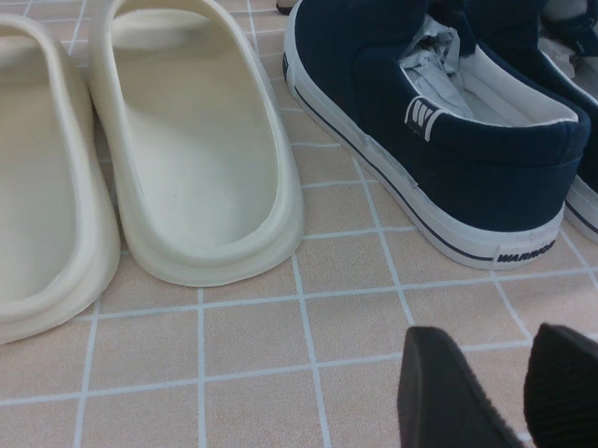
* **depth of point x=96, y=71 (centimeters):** 31.1
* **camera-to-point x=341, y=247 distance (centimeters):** 28.9
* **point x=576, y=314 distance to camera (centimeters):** 26.5
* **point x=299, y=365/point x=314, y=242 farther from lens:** point x=314, y=242
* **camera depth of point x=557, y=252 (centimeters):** 29.2
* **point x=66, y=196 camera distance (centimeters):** 28.5
